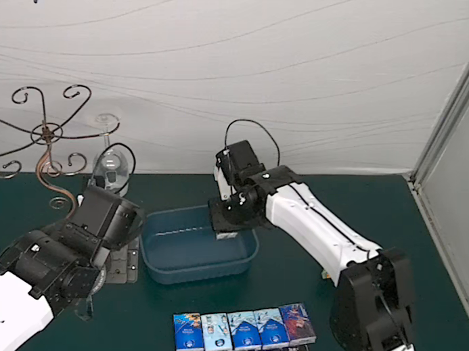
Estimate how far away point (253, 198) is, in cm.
76.7
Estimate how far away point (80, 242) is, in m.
0.558
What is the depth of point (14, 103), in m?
0.907
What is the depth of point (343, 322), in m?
0.634
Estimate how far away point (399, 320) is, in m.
0.630
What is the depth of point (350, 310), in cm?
61.2
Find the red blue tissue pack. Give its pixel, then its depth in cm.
(296, 316), 95.9 cm
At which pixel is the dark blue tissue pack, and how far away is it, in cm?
(187, 326), 94.4 cm
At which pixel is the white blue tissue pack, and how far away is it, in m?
(218, 337), 0.932 m
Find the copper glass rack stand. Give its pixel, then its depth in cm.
(51, 132), 86.8 cm
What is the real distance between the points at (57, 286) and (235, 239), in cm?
57.6
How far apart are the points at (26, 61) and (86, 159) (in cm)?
35.7
